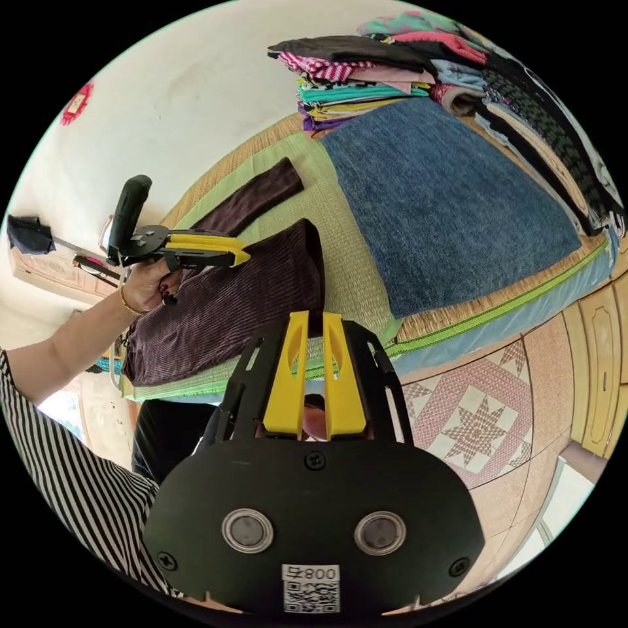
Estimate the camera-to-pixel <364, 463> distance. Its depth is about 1.7 inches.
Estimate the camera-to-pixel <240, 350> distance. Its depth is about 10.2 inches.
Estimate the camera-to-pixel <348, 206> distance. Its depth is about 10.0 inches.
